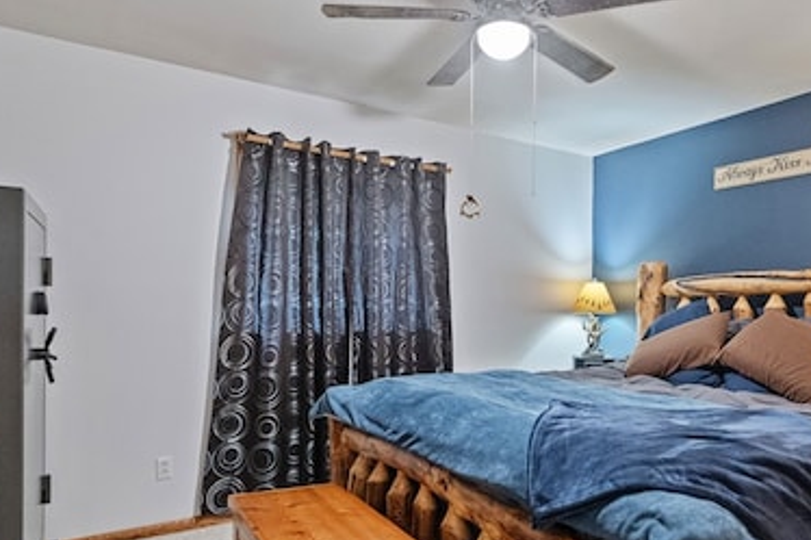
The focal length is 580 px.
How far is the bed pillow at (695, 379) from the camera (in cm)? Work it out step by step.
Endpoints: (667, 377), (723, 380)
Real size ≈ 26.8 cm
Size in pixels = sqrt((723 - 667)^2 + (380 - 377)^2) = 56 px
Depth = focal length * real size / size in pixels = 580 * 26.8 / 56 = 277.6 cm
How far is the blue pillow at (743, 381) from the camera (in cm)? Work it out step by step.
Endpoints: (722, 373), (770, 393)
Real size ≈ 23.3 cm
Size in pixels = sqrt((770 - 722)^2 + (393 - 373)^2) = 52 px
Depth = focal length * real size / size in pixels = 580 * 23.3 / 52 = 259.9 cm
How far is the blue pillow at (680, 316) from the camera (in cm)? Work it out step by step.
Endpoints: (641, 338), (710, 310)
Real size ≈ 43.1 cm
Size in pixels = sqrt((710 - 641)^2 + (338 - 310)^2) = 74 px
Depth = focal length * real size / size in pixels = 580 * 43.1 / 74 = 337.8 cm
